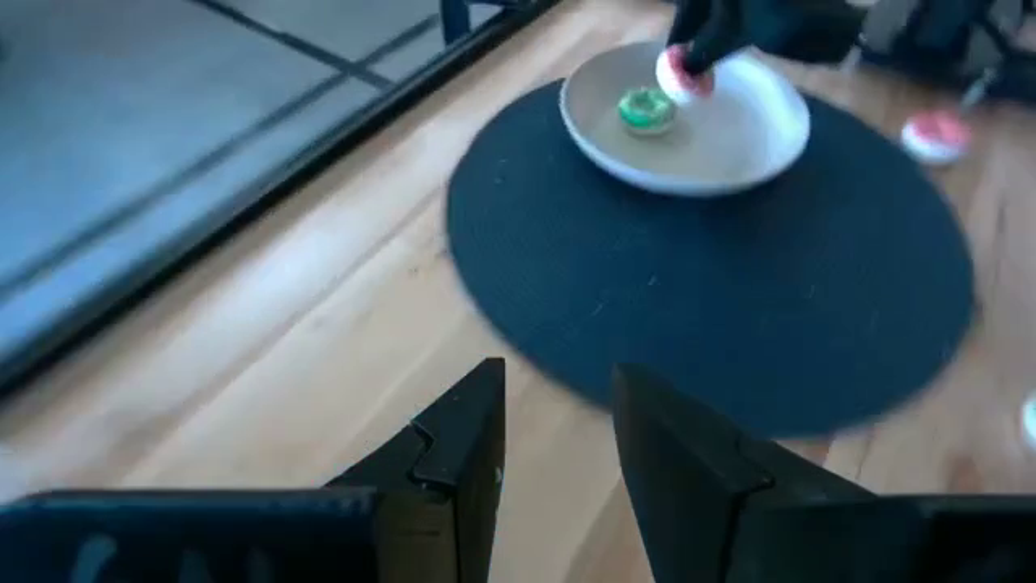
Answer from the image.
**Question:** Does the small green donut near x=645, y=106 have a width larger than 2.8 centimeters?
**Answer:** yes

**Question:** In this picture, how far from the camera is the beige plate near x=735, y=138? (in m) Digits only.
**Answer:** 0.439

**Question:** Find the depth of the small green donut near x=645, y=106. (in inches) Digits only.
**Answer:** 17.4

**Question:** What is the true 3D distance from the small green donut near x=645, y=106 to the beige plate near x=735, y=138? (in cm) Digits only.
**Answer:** 8.1

